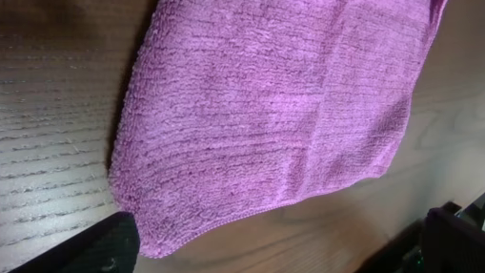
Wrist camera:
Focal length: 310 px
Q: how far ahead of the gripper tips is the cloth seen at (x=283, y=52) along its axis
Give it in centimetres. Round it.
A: 13
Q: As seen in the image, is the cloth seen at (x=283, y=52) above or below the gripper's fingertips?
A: Above.
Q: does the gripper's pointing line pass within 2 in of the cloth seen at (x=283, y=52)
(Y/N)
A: Y.
